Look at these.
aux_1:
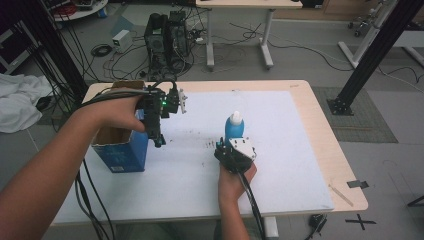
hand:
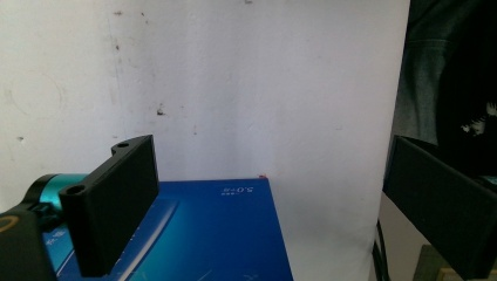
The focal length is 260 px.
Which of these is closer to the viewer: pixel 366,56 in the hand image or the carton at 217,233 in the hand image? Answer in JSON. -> {"estimate": "carton at 217,233 in the hand image"}
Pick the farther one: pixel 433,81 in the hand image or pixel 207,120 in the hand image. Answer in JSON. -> {"estimate": "pixel 433,81 in the hand image"}
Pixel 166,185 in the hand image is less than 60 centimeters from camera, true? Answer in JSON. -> {"estimate": true}
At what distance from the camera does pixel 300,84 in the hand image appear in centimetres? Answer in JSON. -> {"estimate_cm": 27.5}
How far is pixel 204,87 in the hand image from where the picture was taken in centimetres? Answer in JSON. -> {"estimate_cm": 27.2}
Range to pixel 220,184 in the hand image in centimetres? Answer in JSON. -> {"estimate_cm": 28.9}
